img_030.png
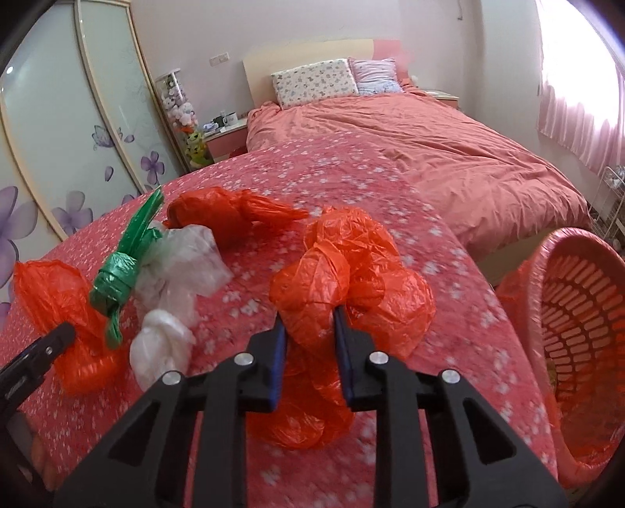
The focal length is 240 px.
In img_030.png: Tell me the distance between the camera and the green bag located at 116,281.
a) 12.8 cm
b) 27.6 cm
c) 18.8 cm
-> a)
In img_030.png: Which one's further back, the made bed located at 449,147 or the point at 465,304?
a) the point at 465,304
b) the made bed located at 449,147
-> b)
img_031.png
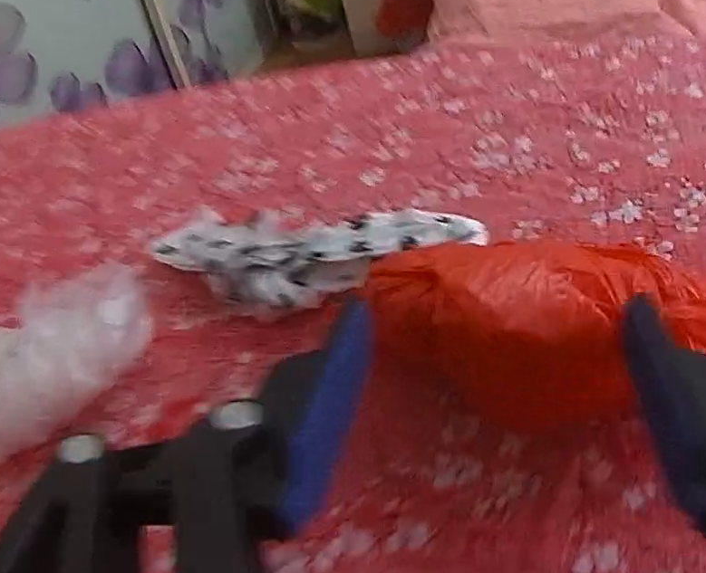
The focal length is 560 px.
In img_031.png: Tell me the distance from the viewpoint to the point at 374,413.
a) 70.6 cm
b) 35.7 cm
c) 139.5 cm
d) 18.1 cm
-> d)
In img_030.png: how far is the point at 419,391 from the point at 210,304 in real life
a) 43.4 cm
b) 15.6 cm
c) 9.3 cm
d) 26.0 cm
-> b)
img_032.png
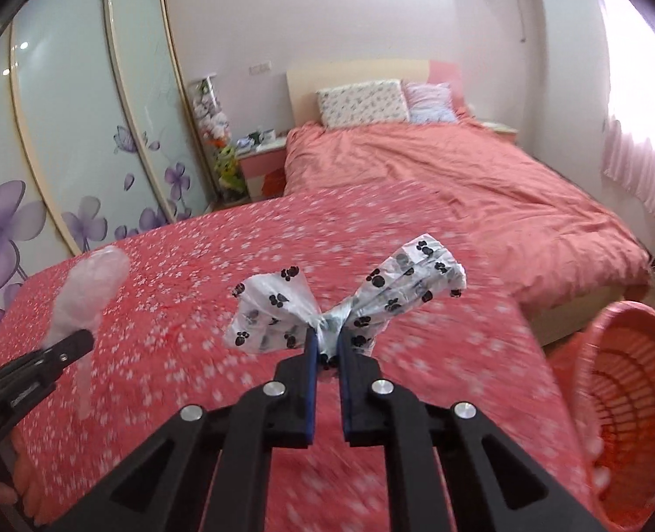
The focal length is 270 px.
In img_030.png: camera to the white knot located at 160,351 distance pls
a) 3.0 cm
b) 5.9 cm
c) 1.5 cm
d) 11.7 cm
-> d)
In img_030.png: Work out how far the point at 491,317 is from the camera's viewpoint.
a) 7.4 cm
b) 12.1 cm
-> b)
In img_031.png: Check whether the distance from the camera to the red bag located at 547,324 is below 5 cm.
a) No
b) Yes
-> a)
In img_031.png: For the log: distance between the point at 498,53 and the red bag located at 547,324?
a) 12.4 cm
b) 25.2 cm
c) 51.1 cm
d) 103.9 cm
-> b)
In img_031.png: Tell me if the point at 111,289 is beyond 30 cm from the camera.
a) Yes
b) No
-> b)
